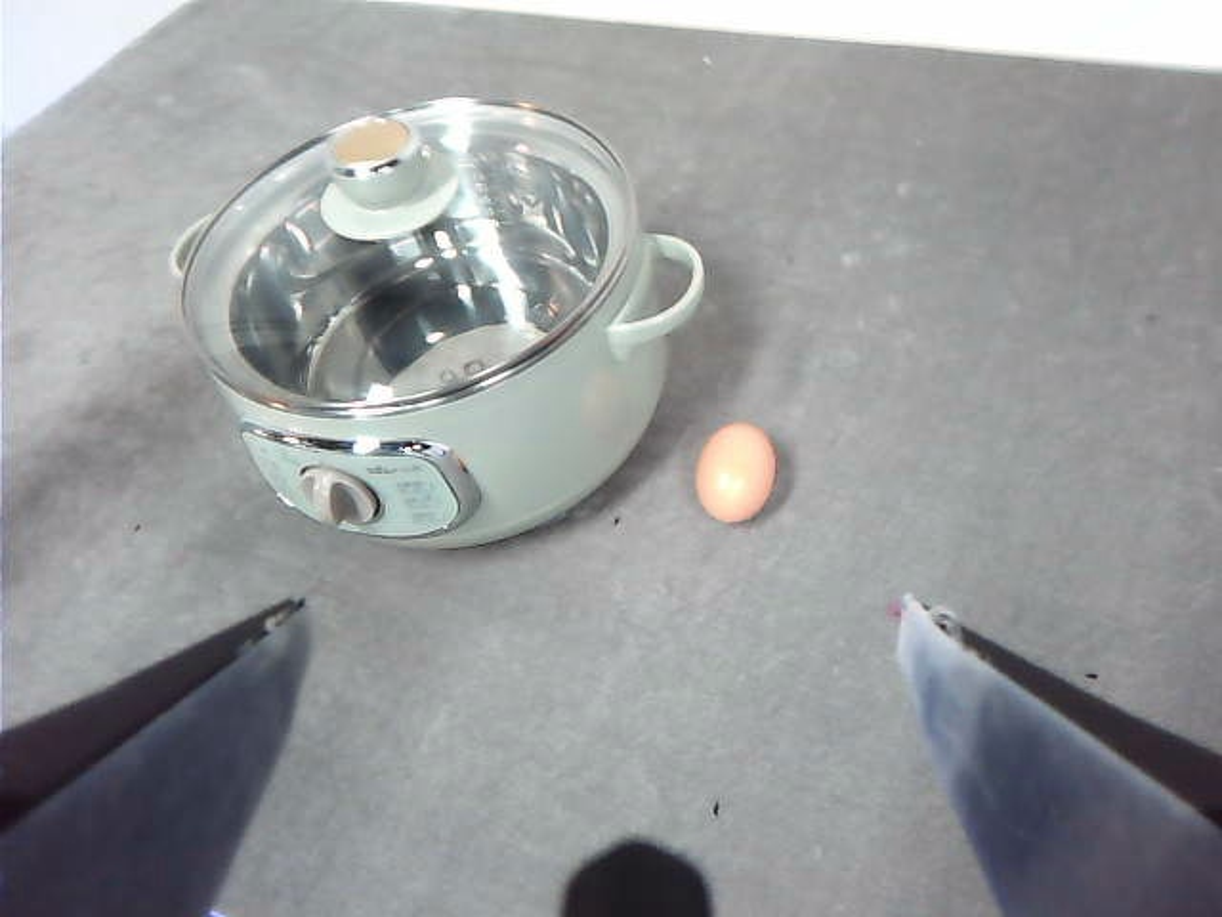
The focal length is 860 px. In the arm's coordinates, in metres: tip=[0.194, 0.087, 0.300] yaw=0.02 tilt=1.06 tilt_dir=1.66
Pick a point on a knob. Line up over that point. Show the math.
Knob: at (340, 497)
Going straight down, the gripper lands: below the image
Gap right in the image ≈ -0.158 m
Gap up in the image ≈ 0.180 m
Image right, in the arm's axes = (cos(yaw), sin(yaw)) = (cos(0.02), sin(0.02)) = (1.000, 0.020)
Image up, in the arm's axes = (-sin(yaw), cos(yaw)) = (-0.020, 1.000)
Move = gap right * image right + gap up * image up = -0.158 * (1.000, 0.020) + 0.180 * (-0.020, 1.000) = (-0.162, 0.177) m
Target = tip + move = (0.194, 0.087) + (-0.162, 0.177) = (0.032, 0.264) m
Length of the move = sqrt((-0.162)^2 + 0.177^2) = 0.240 m
Lined up before moving (within 0.02 m)? 0.240 >= 0.02, so no
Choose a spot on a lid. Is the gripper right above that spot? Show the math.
Lid: at (413, 256)
Going straight down, the gripper lands: below the image
Gap right in the image ≈ -0.149 m
Gap up in the image ≈ 0.350 m
Image right, in the arm's axes = (cos(yaw), sin(yaw)) = (cos(0.02), sin(0.02)) = (1.000, 0.020)
Image up, in the arm's axes = (-sin(yaw), cos(yaw)) = (-0.020, 1.000)
Move = gap right * image right + gap up * image up = -0.149 * (1.000, 0.020) + 0.350 * (-0.020, 1.000) = (-0.156, 0.347) m
Target = tip + move = (0.194, 0.087) + (-0.156, 0.347) = (0.038, 0.434) m
Length of the move = sqrt((-0.156)^2 + 0.347^2) = 0.380 m
Lined up (within 0.02 m)? 0.380 >= 0.02, so no
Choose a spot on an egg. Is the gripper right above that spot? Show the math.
Egg: at (736, 469)
Going straight down, the gripper lands: below the image
Gap right in the image ≈ 0.031 m
Gap up in the image ≈ 0.220 m
Image right, in the arm's axes = (cos(yaw), sin(yaw)) = (cos(0.02), sin(0.02)) = (1.000, 0.020)
Image up, in the arm's axes = (-sin(yaw), cos(yaw)) = (-0.020, 1.000)
Move = gap right * image right + gap up * image up = 0.031 * (1.000, 0.020) + 0.220 * (-0.020, 1.000) = (0.027, 0.221) m
Target = tip + move = (0.194, 0.087) + (0.027, 0.221) = (0.221, 0.308) m
Length of the move = sqrt(0.027^2 + 0.221^2) = 0.223 m
Lined up (within 0.02 m)? 0.223 >= 0.02, so no
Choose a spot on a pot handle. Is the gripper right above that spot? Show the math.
Pot handle: at (625, 335)
Going straight down, the gripper lands: below the image
Gap right in the image ≈ -0.019 m
Gap up in the image ≈ 0.241 m
Image right, in the arm's axes = (cos(yaw), sin(yaw)) = (cos(0.02), sin(0.02)) = (1.000, 0.020)
Image up, in the arm's axes = (-sin(yaw), cos(yaw)) = (-0.020, 1.000)
Move = gap right * image right + gap up * image up = -0.019 * (1.000, 0.020) + 0.241 * (-0.020, 1.000) = (-0.024, 0.241) m
Target = tip + move = (0.194, 0.087) + (-0.024, 0.241) = (0.170, 0.328) m
Length of the move = sqrt((-0.024)^2 + 0.241^2) = 0.242 m
Lined up (within 0.02 m)? 0.242 >= 0.02, so no
